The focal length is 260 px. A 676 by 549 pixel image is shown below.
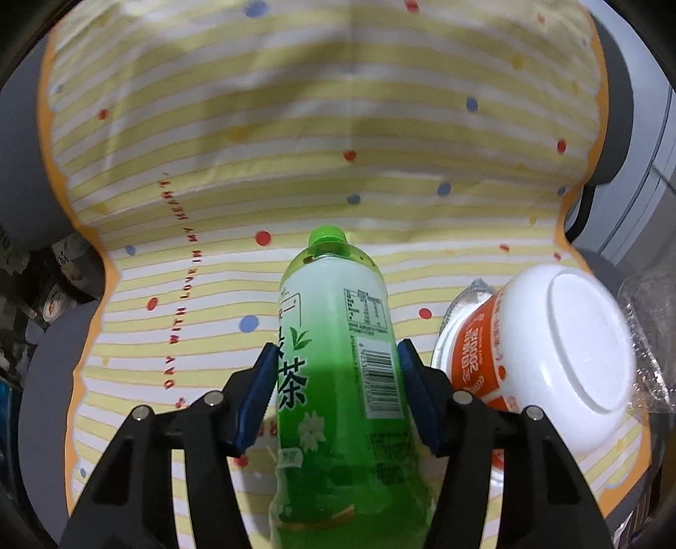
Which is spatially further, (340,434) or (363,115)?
(363,115)

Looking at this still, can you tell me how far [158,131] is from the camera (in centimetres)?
13.3

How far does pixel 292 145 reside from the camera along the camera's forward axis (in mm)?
162

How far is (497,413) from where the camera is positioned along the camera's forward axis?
70mm

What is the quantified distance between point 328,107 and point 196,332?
0.617 feet

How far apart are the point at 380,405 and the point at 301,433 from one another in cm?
3.2

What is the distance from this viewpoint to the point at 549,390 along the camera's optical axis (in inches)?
2.78

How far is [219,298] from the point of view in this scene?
19.6 centimetres

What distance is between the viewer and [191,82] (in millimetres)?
113

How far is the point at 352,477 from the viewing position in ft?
0.232

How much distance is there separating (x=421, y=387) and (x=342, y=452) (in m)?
0.037

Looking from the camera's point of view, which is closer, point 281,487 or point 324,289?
point 281,487

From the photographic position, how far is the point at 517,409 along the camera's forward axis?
80mm

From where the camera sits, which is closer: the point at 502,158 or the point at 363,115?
the point at 363,115

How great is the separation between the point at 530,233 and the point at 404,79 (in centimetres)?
22.9

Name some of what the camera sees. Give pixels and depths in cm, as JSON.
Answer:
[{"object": "green tea bottle", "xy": [338, 359], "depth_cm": 10.2}]

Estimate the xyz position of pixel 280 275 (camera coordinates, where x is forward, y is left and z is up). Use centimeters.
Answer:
(21.8, 4.8, 0.9)

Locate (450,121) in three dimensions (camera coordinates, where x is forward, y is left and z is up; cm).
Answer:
(14.9, -8.2, 11.8)
